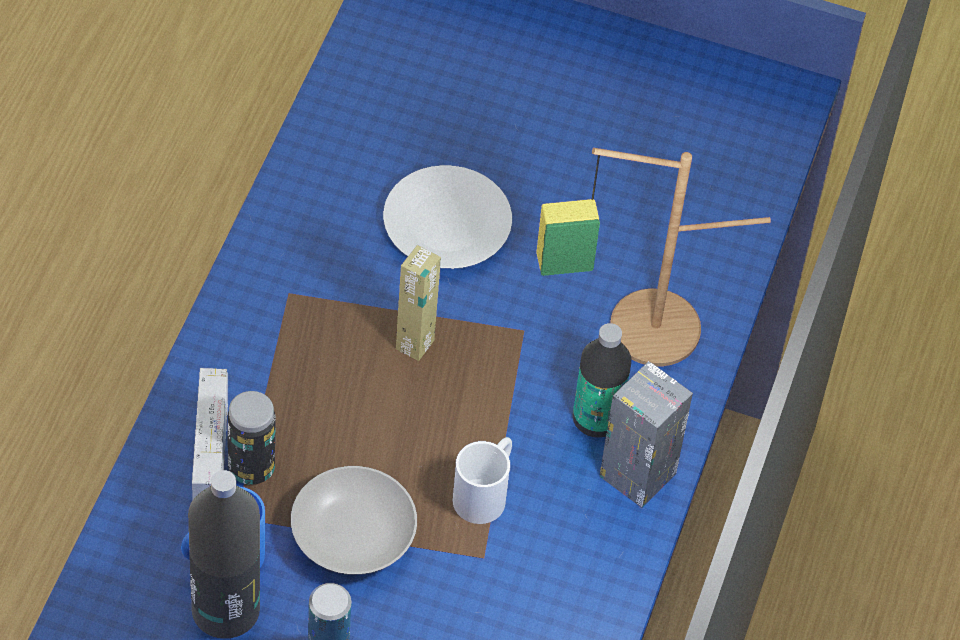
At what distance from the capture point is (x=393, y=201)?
14.267ft

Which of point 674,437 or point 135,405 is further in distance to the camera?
point 135,405

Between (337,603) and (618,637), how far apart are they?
1.282ft

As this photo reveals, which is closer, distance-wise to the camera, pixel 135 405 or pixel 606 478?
pixel 606 478

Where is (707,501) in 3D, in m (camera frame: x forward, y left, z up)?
(5.191, -0.384, -0.306)

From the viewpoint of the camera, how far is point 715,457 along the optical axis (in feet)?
17.201

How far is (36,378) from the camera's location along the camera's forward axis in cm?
525.5

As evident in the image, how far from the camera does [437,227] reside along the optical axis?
4.341 meters

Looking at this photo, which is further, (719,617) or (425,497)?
(425,497)

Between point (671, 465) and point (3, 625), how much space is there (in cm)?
138.9

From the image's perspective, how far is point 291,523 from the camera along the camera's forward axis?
401.3 centimetres

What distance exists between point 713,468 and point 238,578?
156.4 centimetres

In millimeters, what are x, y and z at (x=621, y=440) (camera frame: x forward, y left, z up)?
(4020, -185, -157)

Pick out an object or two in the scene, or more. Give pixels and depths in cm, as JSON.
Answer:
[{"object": "box", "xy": [210, 427], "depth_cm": 402.3}, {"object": "bowl", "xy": [354, 520], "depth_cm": 405.5}]

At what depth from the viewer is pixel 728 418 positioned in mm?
5291

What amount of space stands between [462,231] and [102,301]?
3.937 feet

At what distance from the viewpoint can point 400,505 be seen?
13.303 ft

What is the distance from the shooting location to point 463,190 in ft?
14.360
